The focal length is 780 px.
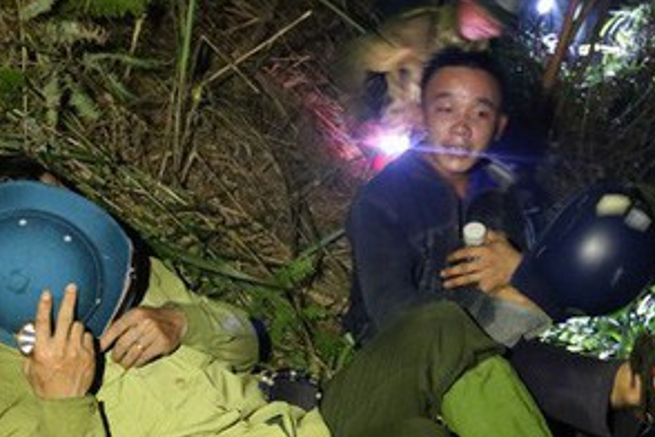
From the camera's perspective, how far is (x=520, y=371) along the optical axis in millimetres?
2898

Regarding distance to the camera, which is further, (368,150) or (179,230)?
(368,150)

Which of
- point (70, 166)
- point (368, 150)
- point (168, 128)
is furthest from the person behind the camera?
point (368, 150)

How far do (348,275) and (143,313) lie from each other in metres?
2.11

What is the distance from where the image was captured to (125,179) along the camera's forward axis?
3.42 meters

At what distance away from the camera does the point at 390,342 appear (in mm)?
2449

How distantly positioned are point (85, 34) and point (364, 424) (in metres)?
2.13

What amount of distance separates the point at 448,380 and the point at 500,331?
70 cm

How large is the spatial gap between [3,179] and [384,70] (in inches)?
134

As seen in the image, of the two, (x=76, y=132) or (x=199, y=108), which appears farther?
(x=199, y=108)

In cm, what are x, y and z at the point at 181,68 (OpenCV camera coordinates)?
(-70, -72, 373)

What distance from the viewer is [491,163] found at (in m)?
3.43

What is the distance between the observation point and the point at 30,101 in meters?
3.28

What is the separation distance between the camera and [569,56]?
238 inches

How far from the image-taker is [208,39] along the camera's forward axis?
472cm

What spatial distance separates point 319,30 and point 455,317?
3777mm

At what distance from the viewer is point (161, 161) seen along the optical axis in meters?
3.81

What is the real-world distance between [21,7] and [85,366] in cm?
208

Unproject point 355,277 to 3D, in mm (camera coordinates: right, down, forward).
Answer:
(116, 251, 3287)

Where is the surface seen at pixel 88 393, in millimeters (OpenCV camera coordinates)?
(-626, 458, 2017)

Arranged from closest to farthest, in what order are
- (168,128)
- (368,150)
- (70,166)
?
(70,166) → (168,128) → (368,150)

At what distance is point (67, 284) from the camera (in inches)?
80.1

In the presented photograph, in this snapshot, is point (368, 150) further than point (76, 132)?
Yes
